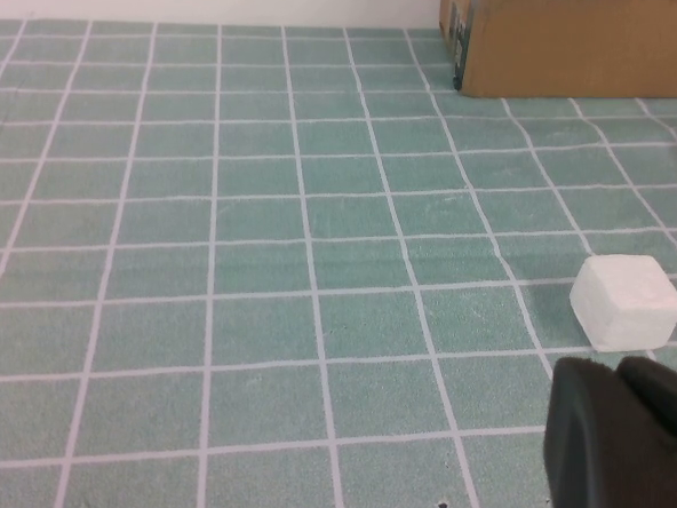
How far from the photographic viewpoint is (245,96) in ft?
1.509

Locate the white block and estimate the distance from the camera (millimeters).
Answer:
(624, 302), 287 millimeters

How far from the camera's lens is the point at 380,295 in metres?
0.322

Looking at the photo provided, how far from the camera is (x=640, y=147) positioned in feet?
1.390

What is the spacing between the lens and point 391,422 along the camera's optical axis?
27.0cm

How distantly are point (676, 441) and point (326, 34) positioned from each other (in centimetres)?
48.9

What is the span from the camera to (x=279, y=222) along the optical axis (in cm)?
36.2

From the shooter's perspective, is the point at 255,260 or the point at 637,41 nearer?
the point at 255,260

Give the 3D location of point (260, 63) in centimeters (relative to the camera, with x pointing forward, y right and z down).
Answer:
(49.6, -5.5, -13.5)

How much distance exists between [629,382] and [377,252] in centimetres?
24.6

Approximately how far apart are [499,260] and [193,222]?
0.514 ft

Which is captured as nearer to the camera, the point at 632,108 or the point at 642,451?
the point at 642,451

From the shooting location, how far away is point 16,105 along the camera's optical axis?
44.1 cm

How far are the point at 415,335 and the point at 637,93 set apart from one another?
27.1cm

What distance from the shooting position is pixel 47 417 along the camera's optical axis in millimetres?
268

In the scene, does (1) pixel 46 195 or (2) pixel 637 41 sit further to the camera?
(2) pixel 637 41

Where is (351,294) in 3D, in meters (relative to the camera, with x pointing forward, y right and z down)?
(0.322, 0.006, 0.019)

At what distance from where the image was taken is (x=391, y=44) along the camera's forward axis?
0.528 m
